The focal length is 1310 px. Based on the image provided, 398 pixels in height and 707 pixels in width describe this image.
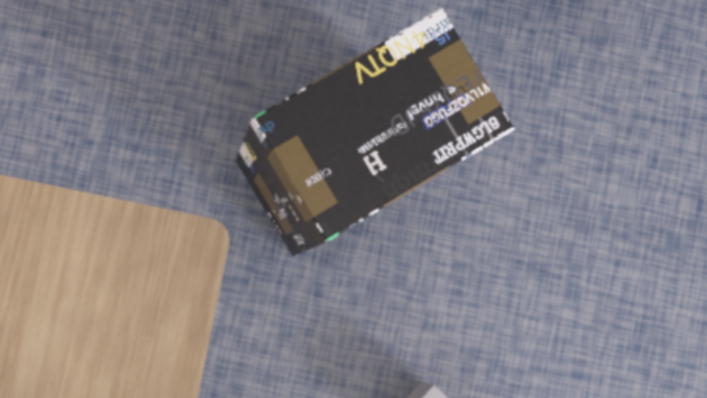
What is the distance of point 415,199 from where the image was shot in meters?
0.720

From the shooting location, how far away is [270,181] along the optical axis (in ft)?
1.999

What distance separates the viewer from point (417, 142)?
0.552 metres

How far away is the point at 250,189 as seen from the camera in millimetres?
709

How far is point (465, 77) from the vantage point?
1.827 ft

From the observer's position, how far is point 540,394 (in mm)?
721

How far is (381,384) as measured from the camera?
2.329 ft
